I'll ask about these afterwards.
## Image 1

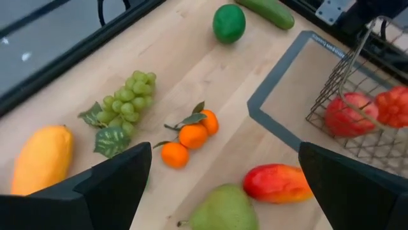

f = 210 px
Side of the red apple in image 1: right.
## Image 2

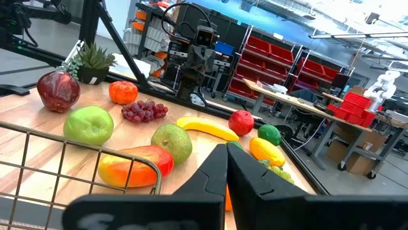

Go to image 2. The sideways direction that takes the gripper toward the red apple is left.
